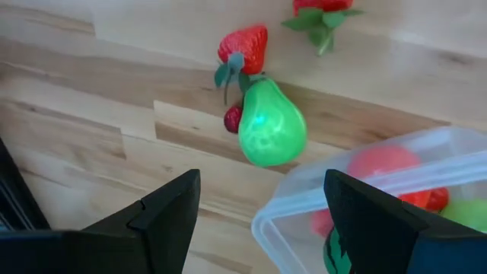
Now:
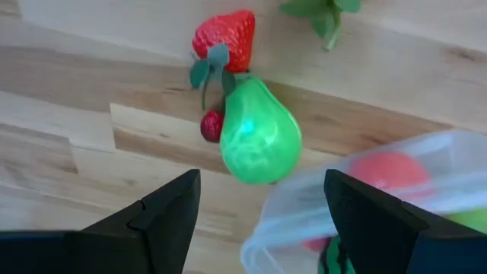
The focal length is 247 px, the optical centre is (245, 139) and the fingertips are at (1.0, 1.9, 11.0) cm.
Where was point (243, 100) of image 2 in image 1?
[257, 97]
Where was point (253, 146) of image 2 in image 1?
[262, 134]
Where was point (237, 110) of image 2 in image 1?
[252, 105]
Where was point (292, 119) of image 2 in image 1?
[298, 113]
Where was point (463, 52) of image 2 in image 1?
[454, 57]
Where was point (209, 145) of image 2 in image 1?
[231, 137]
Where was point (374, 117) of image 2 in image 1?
[374, 113]
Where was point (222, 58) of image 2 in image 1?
[239, 63]
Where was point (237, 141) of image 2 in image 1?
[249, 129]
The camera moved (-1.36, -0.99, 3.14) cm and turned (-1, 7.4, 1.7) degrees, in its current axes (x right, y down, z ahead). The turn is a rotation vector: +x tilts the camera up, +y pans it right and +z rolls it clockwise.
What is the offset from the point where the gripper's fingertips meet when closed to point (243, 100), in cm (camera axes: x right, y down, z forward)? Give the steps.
Match in image 1: (257, 97)
Lens distortion: small
Corrected for the turn = (257, 97) rotated by (1, -7.4, -1.7) degrees = (224, 93)
Parallax in x = 224 - 243 = -19 px
Pixels from centre = 224 - 245 = -21 px
Depth = (focal length * move right - pixels from centre * move ahead) / parallax = (247 * (-1.36) - (-21) * 3.14) / (-19) = (-335.92 - (-65.94)) / (-19) = -269.98 / (-19) = 14.2 cm
Right of the camera = (x - centre x) * depth / focal length = (243 - 245) * 14.2 / 247 = -0.1 cm
Down from the camera = (y - centre y) * depth / focal length = (100 - 139) * 14.2 / 247 = -2.2 cm
From the fingertips = (right, down, depth) - fingertips = (-0.1, -2.2, 14.2) - (1.0, 1.9, 11.0) = (-1.1, -4.1, 3.2) cm
Between the fingers? no
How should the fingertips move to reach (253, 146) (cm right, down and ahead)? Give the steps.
Match in image 1: (262, 134)
Lens distortion: small
Corrected for the turn = (262, 134) rotated by (1, -7.4, -1.7) degrees = (230, 130)
Parallax in x = 230 - 253 = -23 px
Pixels from centre = 230 - 245 = -15 px
Depth = (focal length * move right - pixels from centre * move ahead) / parallax = (247 * (-1.36) - (-15) * 3.14) / (-23) = (-335.92 - (-47.1)) / (-23) = -288.82 / (-23) = 12.6 cm
Right of the camera = (x - centre x) * depth / focal length = (253 - 245) * 12.6 / 247 = 0.4 cm
Down from the camera = (y - centre y) * depth / focal length = (146 - 139) * 12.6 / 247 = 0.4 cm
From the fingertips = (right, down, depth) - fingertips = (0.4, 0.4, 12.6) - (1.0, 1.9, 11.0) = (-0.6, -1.5, 1.6) cm
Between the fingers? no
